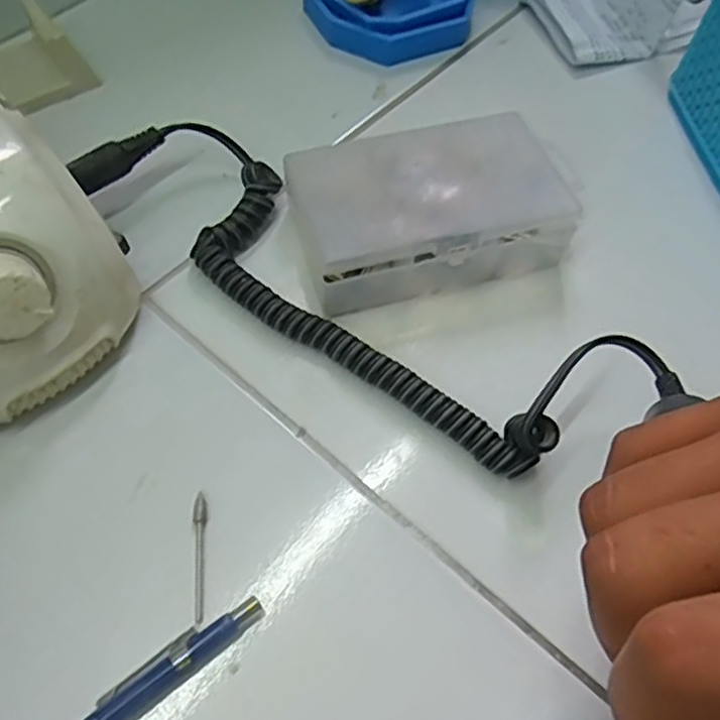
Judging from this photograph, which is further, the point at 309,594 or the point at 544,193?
the point at 544,193

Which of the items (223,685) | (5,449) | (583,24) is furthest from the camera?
(583,24)

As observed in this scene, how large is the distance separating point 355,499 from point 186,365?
9.1 centimetres

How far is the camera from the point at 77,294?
0.25m

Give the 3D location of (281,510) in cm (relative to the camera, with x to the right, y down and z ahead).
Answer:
(-3.0, 5.7, 25.6)

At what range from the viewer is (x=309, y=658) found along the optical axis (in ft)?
0.76

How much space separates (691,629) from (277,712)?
0.15 m

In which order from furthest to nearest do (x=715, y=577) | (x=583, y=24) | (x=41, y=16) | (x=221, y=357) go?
(x=583, y=24) → (x=41, y=16) → (x=221, y=357) → (x=715, y=577)

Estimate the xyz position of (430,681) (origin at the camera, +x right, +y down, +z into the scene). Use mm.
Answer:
(24, 110, 230)

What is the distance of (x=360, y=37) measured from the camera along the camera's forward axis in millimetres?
373

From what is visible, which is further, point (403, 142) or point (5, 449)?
point (403, 142)

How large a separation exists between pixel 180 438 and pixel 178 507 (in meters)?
0.03

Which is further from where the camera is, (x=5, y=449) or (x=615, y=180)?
(x=615, y=180)

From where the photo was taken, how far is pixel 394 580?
245mm

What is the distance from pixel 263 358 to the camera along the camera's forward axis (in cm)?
28.4

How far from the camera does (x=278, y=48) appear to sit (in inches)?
18.70

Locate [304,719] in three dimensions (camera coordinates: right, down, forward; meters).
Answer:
(-0.018, 0.118, 0.221)

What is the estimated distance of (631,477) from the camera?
16.9 cm

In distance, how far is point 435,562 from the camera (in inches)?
9.75

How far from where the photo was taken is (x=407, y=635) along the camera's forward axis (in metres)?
0.24

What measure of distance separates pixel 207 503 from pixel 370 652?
0.263ft

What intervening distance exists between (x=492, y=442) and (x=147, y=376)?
0.14 m

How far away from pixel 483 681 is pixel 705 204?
0.840ft
